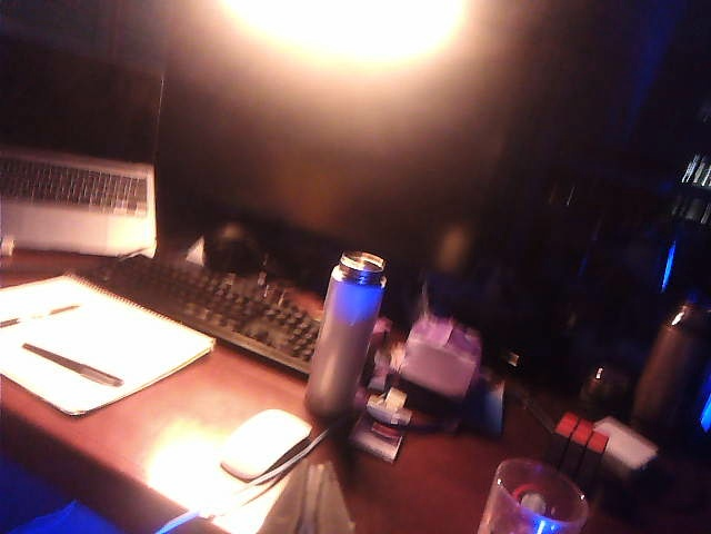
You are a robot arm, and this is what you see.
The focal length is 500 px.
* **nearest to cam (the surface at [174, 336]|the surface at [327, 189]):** The surface at [174, 336].
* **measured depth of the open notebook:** 65.5 cm.
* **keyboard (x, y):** [223, 306]
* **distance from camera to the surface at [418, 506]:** 52.4 cm.
